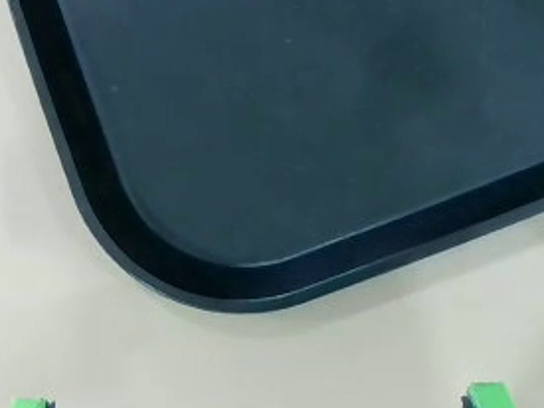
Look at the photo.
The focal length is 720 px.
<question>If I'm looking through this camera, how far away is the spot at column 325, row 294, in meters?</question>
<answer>Maybe 0.235 meters.</answer>
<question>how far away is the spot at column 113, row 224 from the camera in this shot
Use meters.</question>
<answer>Roughly 0.237 meters.</answer>
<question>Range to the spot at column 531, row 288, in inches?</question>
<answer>Around 9.5 inches.</answer>
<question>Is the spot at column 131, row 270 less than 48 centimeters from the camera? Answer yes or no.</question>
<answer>Yes.</answer>
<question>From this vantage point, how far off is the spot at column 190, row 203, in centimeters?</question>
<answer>It's roughly 24.5 centimeters from the lens.</answer>
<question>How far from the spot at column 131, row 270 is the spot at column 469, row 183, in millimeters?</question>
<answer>About 118 millimeters, straight-line.</answer>
